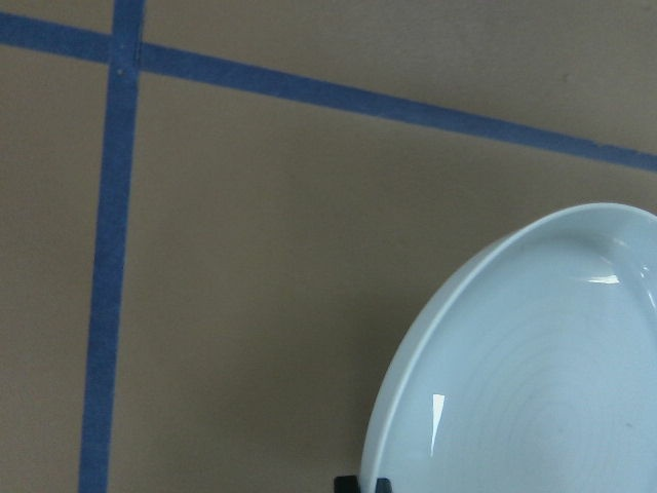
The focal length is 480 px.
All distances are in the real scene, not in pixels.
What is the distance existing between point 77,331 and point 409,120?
6.17 inches

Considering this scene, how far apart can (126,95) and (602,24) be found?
0.777 feet

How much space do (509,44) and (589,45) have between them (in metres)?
0.053

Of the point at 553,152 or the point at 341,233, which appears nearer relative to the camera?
the point at 341,233

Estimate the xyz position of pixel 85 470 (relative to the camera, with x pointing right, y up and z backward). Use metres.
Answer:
(-0.089, -0.079, -0.176)

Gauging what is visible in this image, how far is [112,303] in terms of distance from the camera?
0.576 ft

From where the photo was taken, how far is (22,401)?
0.164 meters

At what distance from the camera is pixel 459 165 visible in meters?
0.220

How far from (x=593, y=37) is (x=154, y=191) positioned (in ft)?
0.758

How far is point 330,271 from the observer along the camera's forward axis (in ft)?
0.664

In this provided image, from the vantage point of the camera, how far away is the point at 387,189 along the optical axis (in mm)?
208

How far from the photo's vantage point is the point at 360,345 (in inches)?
8.30

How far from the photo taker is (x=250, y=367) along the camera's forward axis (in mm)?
194

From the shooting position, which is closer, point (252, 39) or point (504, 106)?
point (252, 39)

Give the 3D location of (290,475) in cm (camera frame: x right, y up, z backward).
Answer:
(-1.6, -9.3, -20.4)

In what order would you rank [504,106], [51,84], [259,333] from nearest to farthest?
[51,84] < [259,333] < [504,106]

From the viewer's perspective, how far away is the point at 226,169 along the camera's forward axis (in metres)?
0.184

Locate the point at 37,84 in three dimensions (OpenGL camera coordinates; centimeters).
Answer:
(-9.7, 5.7, -16.1)

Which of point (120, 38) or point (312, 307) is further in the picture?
point (312, 307)

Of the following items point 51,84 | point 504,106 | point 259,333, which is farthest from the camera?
point 504,106

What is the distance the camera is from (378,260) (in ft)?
0.688

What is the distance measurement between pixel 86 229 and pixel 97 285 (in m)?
0.021

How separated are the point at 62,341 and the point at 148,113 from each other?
0.086 m
